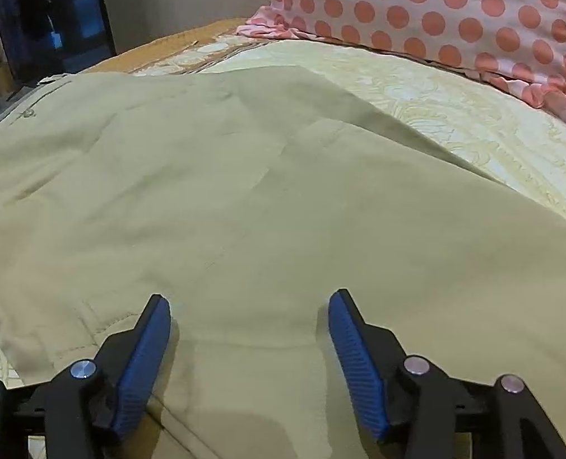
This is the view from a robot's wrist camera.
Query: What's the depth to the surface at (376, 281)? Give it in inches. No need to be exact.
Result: Approx. 5 in
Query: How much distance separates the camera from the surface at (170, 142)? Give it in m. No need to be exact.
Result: Approx. 0.20 m
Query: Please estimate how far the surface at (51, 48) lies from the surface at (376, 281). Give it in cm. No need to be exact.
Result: Approx. 123 cm
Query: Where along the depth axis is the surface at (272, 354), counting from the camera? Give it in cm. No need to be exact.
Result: Approx. 11 cm
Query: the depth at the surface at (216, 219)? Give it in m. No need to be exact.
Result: Approx. 0.15 m
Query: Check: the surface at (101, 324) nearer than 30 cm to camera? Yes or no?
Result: Yes
